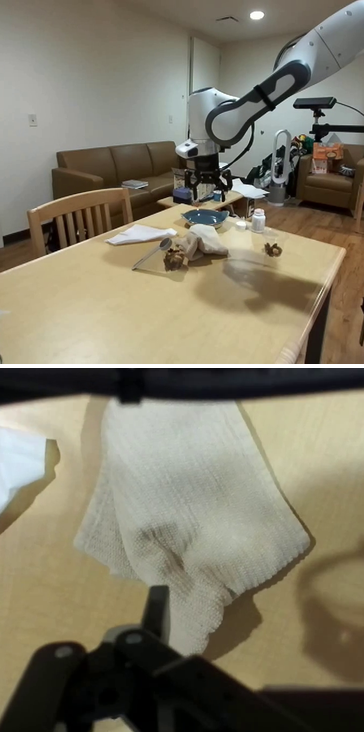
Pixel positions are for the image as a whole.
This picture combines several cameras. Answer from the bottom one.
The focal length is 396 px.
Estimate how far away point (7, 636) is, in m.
0.34
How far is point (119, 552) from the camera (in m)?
0.32
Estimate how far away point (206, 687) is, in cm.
8.8
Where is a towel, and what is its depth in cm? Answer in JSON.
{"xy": [202, 502], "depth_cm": 31.0}
